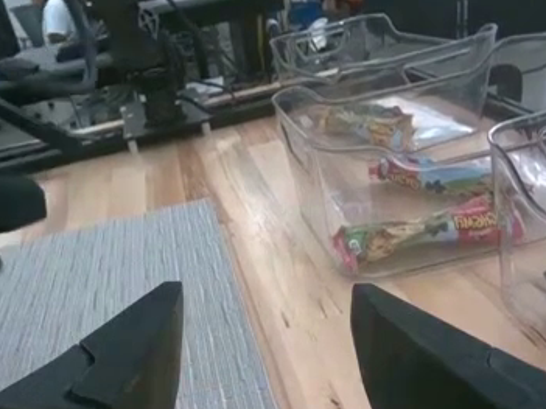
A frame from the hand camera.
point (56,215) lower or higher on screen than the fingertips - higher
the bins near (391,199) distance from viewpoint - 0.379m
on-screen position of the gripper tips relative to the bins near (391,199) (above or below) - below
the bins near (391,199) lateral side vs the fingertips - right
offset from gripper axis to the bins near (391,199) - right by 0.118m / down by 0.069m
